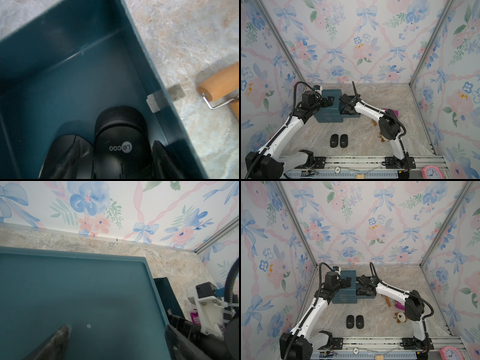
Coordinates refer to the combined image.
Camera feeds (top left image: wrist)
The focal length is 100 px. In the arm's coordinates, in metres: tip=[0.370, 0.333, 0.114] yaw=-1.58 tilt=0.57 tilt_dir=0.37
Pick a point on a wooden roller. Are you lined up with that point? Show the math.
Wooden roller: at (227, 83)
Spot straight below the gripper: (131, 121)
Offset right in the image ≈ 0.133 m
Offset up in the image ≈ 0.061 m
Image right, in the arm's axes = (cos(yaw), sin(yaw)) = (cos(-1.58), sin(-1.58)) = (-0.009, -1.000)
Image up, in the arm's axes = (-sin(yaw), cos(yaw)) = (1.000, -0.009)
Move = offset right · image right + offset up · image up = 0.133 · (-0.009, -1.000) + 0.061 · (1.000, -0.009) = (0.060, -0.134) m
New position = tip + move = (0.370, 0.333) + (0.060, -0.134) = (0.430, 0.199) m
Length of the move = √(0.060² + (-0.134)²) = 0.147 m
Lined up (within 0.02 m)? 0.147 ≥ 0.02, so no
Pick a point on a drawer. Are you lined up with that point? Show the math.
Drawer: at (28, 46)
Spot straight below the gripper: (131, 121)
Offset right in the image ≈ -0.094 m
Offset up in the image ≈ 0.091 m
Image right, in the arm's axes = (cos(yaw), sin(yaw)) = (cos(-1.58), sin(-1.58)) = (-0.009, -1.000)
Image up, in the arm's axes = (-sin(yaw), cos(yaw)) = (1.000, -0.009)
Move = offset right · image right + offset up · image up = -0.094 · (-0.009, -1.000) + 0.091 · (1.000, -0.009) = (0.092, 0.093) m
New position = tip + move = (0.370, 0.333) + (0.092, 0.093) = (0.462, 0.426) m
Length of the move = √(0.092² + 0.093²) = 0.131 m
Lined up (within 0.02 m)? 0.131 ≥ 0.02, so no
